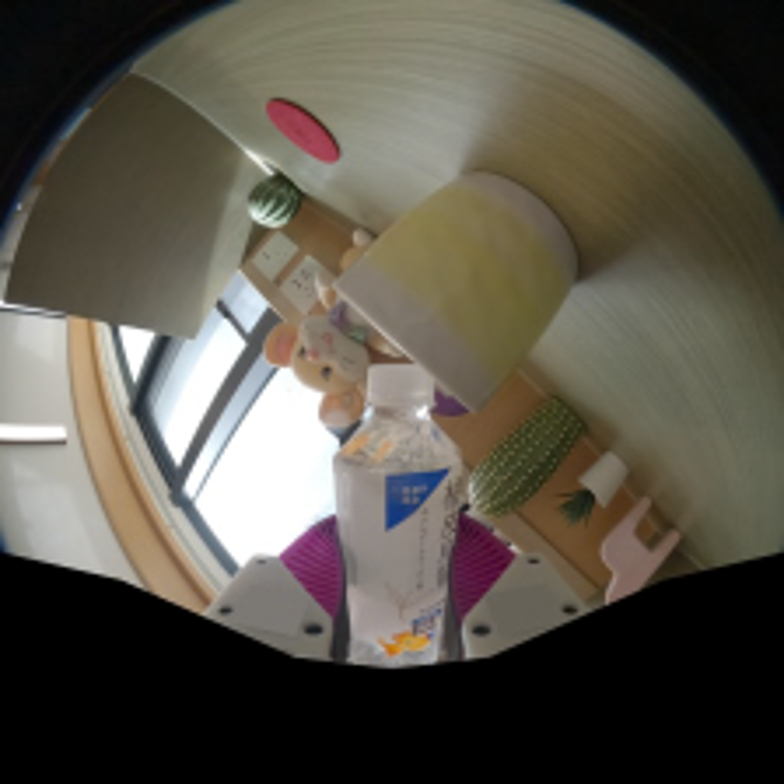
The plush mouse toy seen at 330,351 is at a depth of 41 cm.
